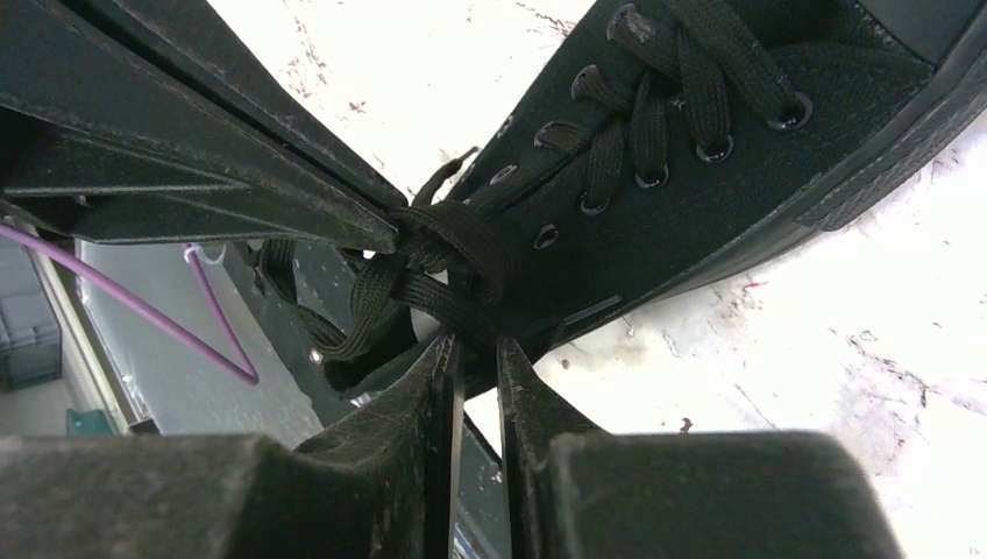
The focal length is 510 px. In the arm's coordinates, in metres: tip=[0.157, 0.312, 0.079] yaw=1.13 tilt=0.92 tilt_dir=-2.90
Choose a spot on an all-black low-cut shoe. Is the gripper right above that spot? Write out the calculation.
All-black low-cut shoe: pixel (721, 121)
Spot straight below the gripper: (478, 346)
Error right in the picture ≈ 0.058 m
Error up in the picture ≈ 0.060 m
Picture right, in the arm's axes = (cos(yaw), sin(yaw)) = (cos(1.13), sin(1.13)) = (0.427, 0.904)
Picture up, in the arm's axes = (-sin(yaw), cos(yaw)) = (-0.904, 0.427)
Move = error right × picture right + error up × picture up = 0.058 × (0.427, 0.904) + 0.060 × (-0.904, 0.427) = (-0.029, 0.078) m
New position = tip + move = (0.157, 0.312) + (-0.029, 0.078) = (0.128, 0.390) m
Length of the move = √((-0.029)² + 0.078²) = 0.083 m
Lined up (within 0.02 m)? 0.083 ≥ 0.02, so no
